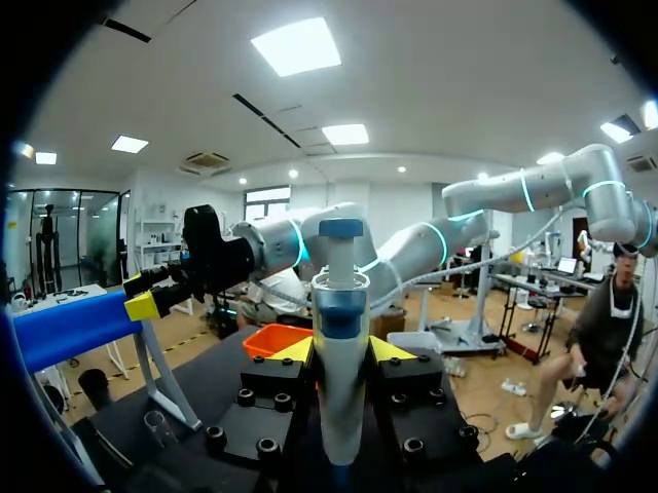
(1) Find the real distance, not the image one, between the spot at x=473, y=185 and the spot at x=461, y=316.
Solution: 10 feet
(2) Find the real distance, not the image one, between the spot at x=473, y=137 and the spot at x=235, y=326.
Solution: 13 feet
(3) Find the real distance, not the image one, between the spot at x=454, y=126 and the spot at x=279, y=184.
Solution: 15 feet
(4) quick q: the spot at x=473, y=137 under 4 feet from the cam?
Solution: no
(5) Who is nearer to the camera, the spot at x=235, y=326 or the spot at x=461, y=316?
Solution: the spot at x=235, y=326
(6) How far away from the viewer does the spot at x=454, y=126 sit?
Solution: 7 feet
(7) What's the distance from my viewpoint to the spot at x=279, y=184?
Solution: 18 feet
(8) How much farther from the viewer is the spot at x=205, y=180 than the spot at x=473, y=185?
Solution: 12 feet
